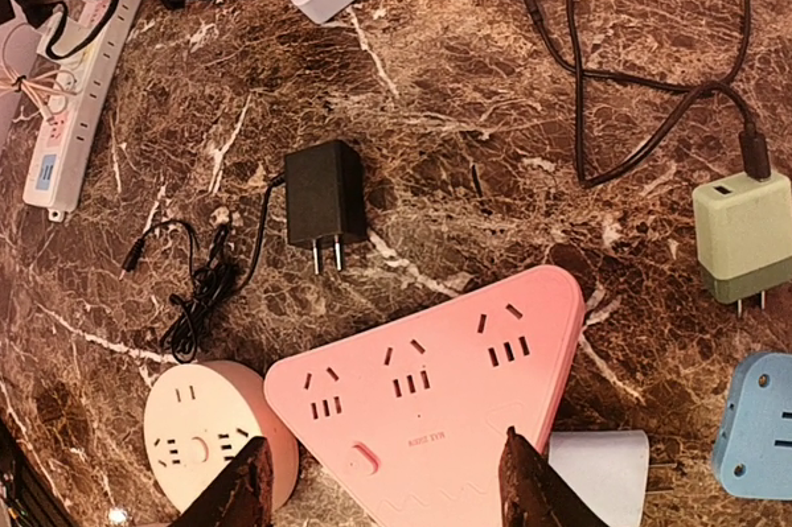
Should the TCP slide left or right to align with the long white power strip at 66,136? left
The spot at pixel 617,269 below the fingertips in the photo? no
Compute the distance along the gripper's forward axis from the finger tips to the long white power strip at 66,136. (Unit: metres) 0.272 metres
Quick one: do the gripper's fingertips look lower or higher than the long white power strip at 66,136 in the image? lower
